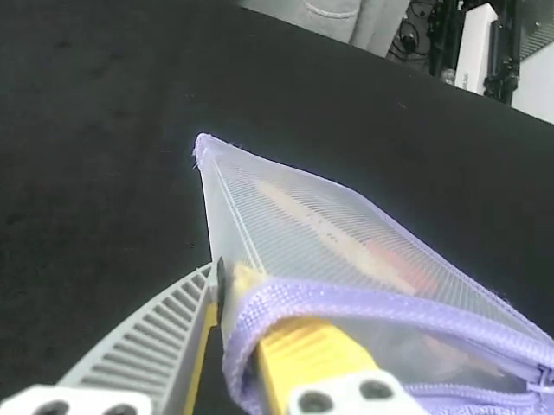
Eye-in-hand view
The spot at 99,315 from the spot at 363,137, distance, in centimetres? No need to be exact. About 25 cm
Estimate the distance from the camera to the spot at 99,315. I need it in centimetres. No need to be exact. About 28 cm
Say how far the spot at 409,122 is from the spot at 97,229. I need it in centimetres. No need to be exact. About 27 cm
What's the distance from my viewpoint to the spot at 97,229, in centimetres? No need to be exact. About 29 cm
